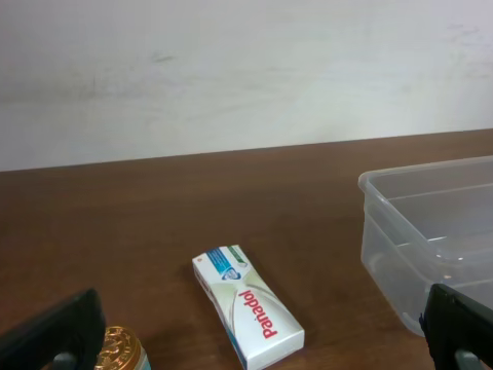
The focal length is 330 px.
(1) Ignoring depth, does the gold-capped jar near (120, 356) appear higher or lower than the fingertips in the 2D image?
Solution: lower
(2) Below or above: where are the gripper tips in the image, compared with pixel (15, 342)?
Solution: above
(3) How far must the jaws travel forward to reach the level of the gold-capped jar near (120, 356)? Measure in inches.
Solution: 2.8 inches
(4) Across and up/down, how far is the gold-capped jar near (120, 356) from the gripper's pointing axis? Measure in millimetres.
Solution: 92 millimetres to the left; 117 millimetres down
